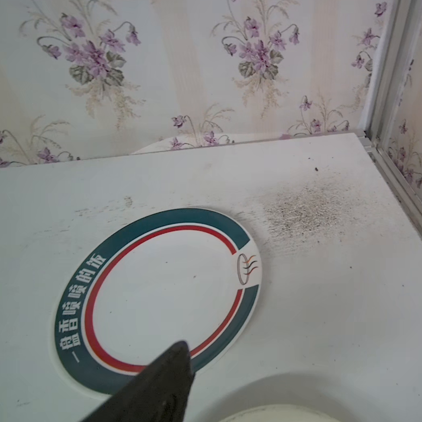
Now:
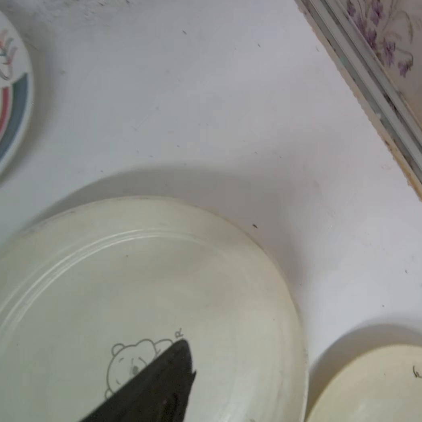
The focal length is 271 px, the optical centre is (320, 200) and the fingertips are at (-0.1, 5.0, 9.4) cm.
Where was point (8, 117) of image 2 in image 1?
[237, 309]
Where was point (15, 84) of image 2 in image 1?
[247, 288]
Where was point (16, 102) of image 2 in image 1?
[244, 299]
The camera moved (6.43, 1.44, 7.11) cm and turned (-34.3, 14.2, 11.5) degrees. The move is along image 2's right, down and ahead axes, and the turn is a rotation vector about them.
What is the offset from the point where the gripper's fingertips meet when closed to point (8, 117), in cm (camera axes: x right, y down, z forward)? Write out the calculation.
In image 1: (237, 309)
Lens distortion: small
Without the rotation = (237, 309) rotated by (34.3, -14.2, -11.5) degrees = (172, 165)
Parallax in x = 172 - 8 = 164 px
Pixels from centre = 172 - 320 = -148 px
Depth = (focal length * move right - pixels from centre * move ahead) / parallax = (271 * 6.43 - (-148) * 7.11) / 164 = (1742.53 - (-1052.28)) / 164 = 2794.81 / 164 = 17.0 cm
Right of the camera ~ -19.7 cm
Down from the camera ~ -4.9 cm
Offset = (right, down, depth) - fingertips = (-19.7, -4.9, 17.0) - (-0.1, 5.0, 9.4) = (-19.6, -9.9, 7.6) cm
Would the fingertips close on that exact spot? no
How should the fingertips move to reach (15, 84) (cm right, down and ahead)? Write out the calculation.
In image 1: (247, 288)
Lens distortion: small
Without the rotation = (247, 288) rotated by (34.3, -14.2, -11.5) degrees = (174, 143)
Parallax in x = 174 - 15 = 159 px
Pixels from centre = 174 - 320 = -146 px
Depth = (focal length * move right - pixels from centre * move ahead) / parallax = (271 * 6.43 - (-146) * 7.11) / 159 = (1742.53 - (-1038.06)) / 159 = 2780.59 / 159 = 17.5 cm
Right of the camera ~ -19.8 cm
Down from the camera ~ -7.1 cm
Offset = (right, down, depth) - fingertips = (-19.8, -7.1, 17.5) - (-0.1, 5.0, 9.4) = (-19.7, -12.1, 8.1) cm
Would the fingertips close on that exact spot? no
